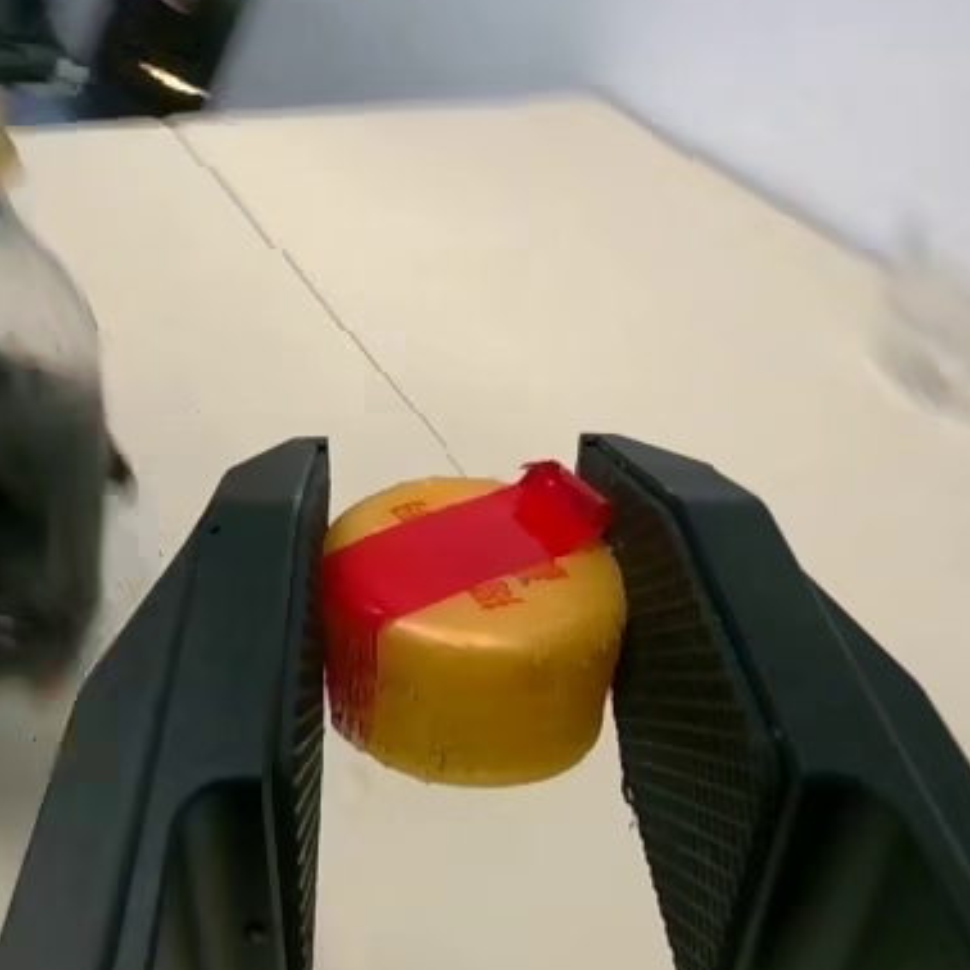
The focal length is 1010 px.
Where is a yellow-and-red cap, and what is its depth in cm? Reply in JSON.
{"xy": [473, 627], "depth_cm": 7.8}
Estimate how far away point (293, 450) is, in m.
0.089
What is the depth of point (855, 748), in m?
0.061
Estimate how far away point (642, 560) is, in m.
0.081
